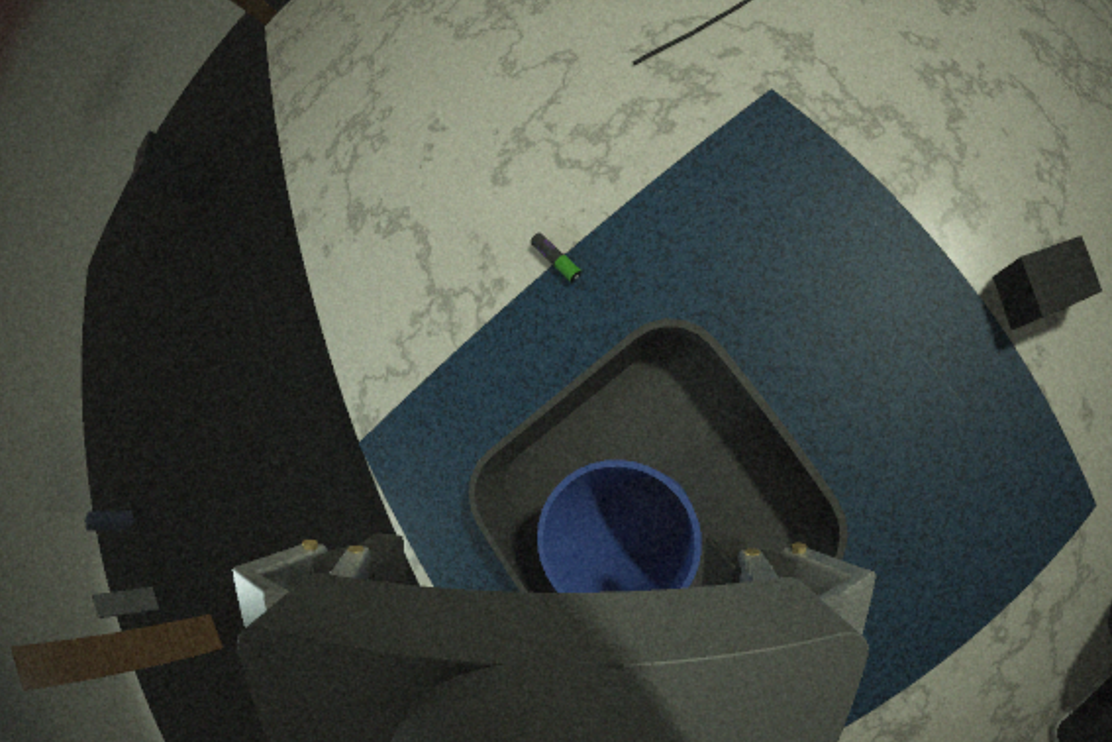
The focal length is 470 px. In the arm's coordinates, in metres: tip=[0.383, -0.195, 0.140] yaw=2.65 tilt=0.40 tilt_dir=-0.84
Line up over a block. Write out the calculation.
Block: pixel (1046, 281)
Spot straight below the gripper: (644, 503)
Offset right in the image ≈ 0.258 m
Offset up in the image ≈ 0.116 m
Image right, in the arm's axes = (cos(yaw), sin(yaw)) = (cos(2.65), sin(2.65)) = (-0.882, 0.472)
Image up, in the arm's axes = (-sin(yaw), cos(yaw)) = (-0.472, -0.882)
Move = offset right × image right + offset up × image up = 0.258 × (-0.882, 0.472) + 0.116 × (-0.472, -0.882) = (-0.282, 0.019) m
New position = tip + move = (0.383, -0.195) + (-0.282, 0.019) = (0.101, -0.176) m
Distance to move = √((-0.282)² + 0.019²) = 0.283 m
Lined up before the move (within 0.02 m)? 0.283 ≥ 0.02, so no
